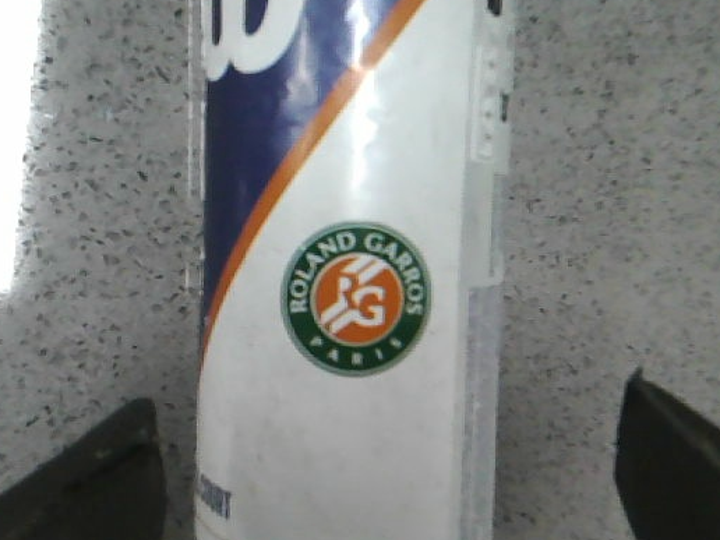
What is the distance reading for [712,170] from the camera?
242 millimetres

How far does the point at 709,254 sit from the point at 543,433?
8.9 centimetres

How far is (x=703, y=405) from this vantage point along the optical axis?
25.0cm

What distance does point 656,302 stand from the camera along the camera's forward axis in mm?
239

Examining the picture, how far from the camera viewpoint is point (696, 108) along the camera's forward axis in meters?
0.237

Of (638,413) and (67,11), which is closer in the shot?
(638,413)

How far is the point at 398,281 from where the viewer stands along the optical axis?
0.090 meters

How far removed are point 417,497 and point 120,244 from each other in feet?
0.389

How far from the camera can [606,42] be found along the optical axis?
0.223 m

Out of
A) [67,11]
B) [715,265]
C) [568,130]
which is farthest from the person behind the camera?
[715,265]

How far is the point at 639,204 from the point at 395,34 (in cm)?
17.4

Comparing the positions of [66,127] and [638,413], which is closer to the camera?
[638,413]

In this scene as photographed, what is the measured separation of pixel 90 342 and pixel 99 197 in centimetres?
3.8

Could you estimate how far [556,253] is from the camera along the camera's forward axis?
225mm

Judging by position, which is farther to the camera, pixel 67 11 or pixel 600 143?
pixel 600 143

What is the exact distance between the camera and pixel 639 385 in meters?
0.111

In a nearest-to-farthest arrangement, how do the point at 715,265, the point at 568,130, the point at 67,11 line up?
the point at 67,11 < the point at 568,130 < the point at 715,265

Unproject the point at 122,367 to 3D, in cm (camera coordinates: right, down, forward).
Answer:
(-6.3, 2.6, 18.6)

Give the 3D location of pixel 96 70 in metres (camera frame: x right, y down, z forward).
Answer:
(-0.067, -0.051, 0.176)

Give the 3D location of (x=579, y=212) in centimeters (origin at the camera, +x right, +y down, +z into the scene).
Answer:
(7.3, -1.9, 22.6)

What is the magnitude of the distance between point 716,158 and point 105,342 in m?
0.210

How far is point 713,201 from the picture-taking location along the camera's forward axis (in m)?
0.243

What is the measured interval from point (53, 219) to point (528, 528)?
0.571 ft
